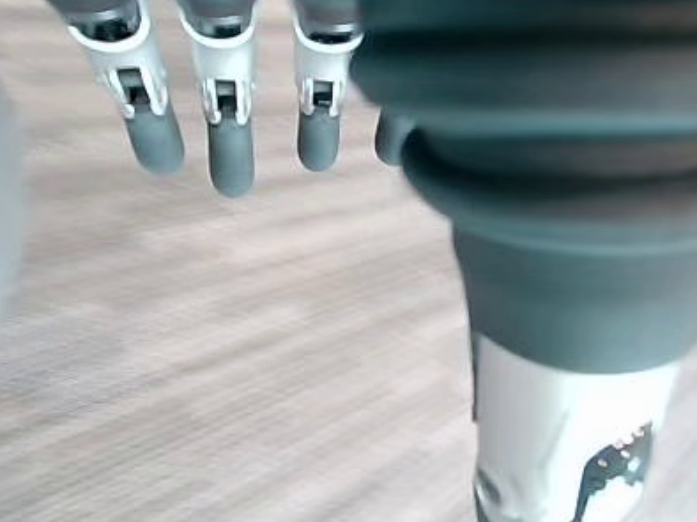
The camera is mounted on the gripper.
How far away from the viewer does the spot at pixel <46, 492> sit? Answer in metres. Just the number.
0.528

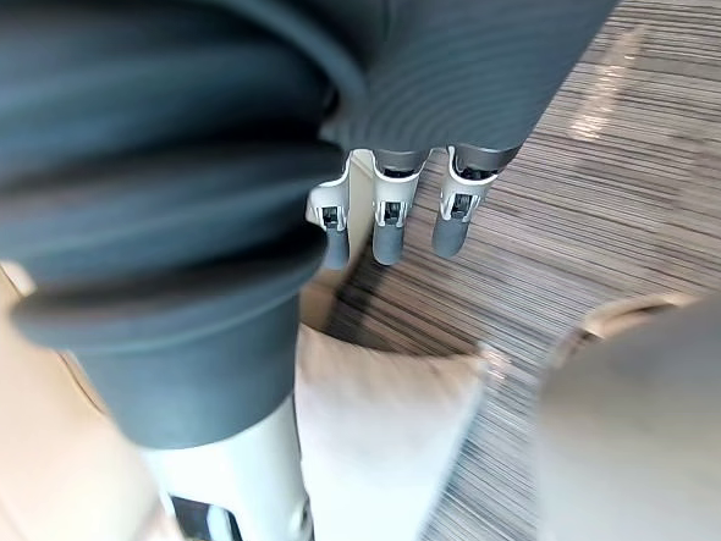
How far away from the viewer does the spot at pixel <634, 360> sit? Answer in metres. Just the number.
0.124

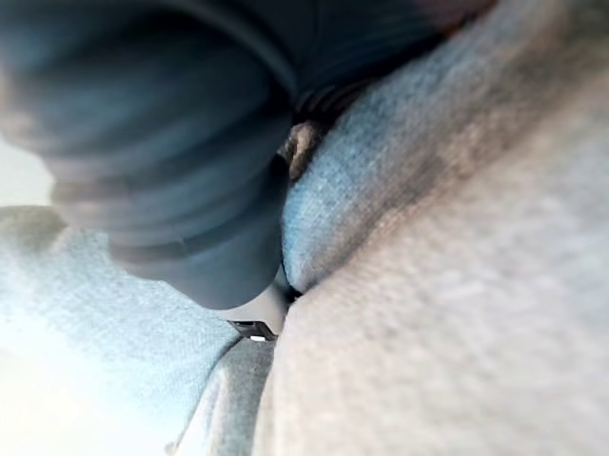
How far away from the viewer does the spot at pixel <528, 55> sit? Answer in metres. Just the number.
0.037

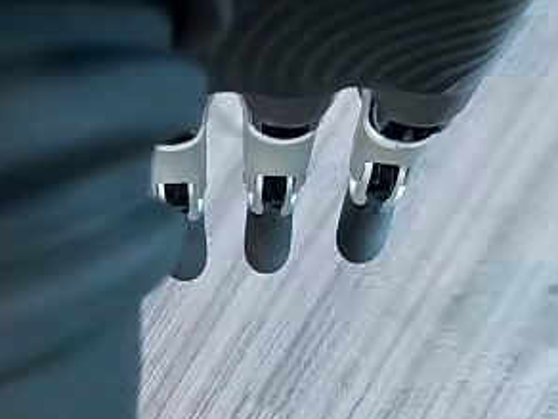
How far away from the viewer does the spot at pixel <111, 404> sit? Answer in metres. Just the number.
0.062

